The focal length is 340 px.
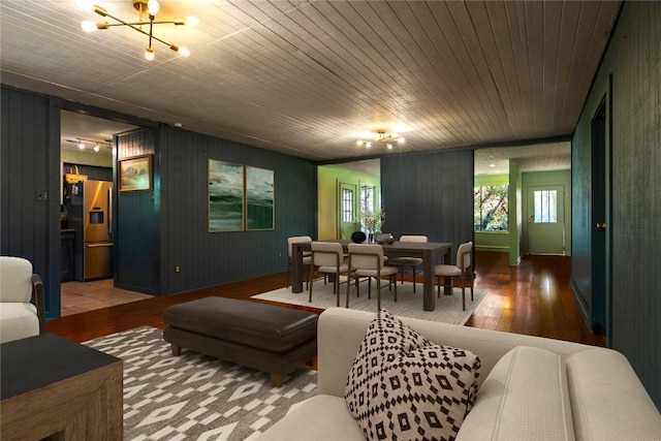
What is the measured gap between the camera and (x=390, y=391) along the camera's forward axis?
99cm

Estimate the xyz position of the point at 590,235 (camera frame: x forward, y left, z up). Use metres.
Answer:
(3.65, -2.75, -0.16)

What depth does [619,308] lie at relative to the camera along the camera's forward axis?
7.86ft

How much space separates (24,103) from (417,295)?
5322 millimetres

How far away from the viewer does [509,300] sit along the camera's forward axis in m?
4.79

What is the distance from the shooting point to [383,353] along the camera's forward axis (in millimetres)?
1096

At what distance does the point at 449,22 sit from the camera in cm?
249

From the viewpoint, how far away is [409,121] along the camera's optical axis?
16.4 ft

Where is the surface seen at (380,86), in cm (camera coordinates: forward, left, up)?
(367, -53, 143)

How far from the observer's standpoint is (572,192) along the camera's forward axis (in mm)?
5613

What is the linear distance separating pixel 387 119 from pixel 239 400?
4.01 meters

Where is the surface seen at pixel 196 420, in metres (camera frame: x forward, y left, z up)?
(1.91, 0.74, -1.11)

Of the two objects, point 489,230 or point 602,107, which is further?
point 489,230

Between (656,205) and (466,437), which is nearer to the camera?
(466,437)

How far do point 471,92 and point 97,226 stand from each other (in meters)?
6.82

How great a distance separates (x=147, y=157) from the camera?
17.6 feet

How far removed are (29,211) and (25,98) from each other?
1241mm

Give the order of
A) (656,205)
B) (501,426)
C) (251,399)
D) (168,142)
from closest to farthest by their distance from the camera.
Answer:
(501,426), (656,205), (251,399), (168,142)

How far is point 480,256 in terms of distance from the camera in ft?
33.3

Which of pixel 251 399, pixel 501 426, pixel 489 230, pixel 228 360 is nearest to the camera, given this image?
pixel 501 426

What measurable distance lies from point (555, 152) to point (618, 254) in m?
6.26

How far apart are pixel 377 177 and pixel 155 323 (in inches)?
370
